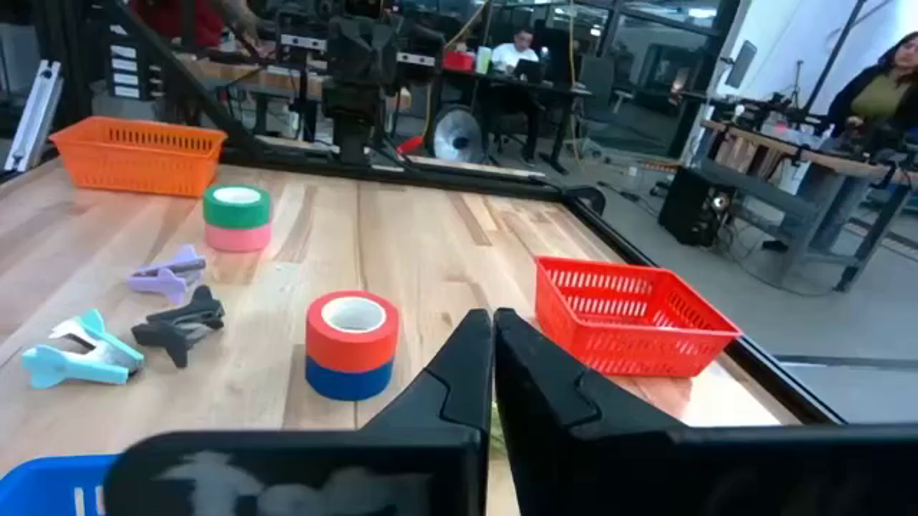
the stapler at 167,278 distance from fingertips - 34.6 centimeters
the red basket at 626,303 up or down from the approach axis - down
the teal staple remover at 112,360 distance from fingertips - 29.3 centimeters
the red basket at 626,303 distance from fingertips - 40.0 centimeters
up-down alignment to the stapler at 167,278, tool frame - down by 8.7 centimeters
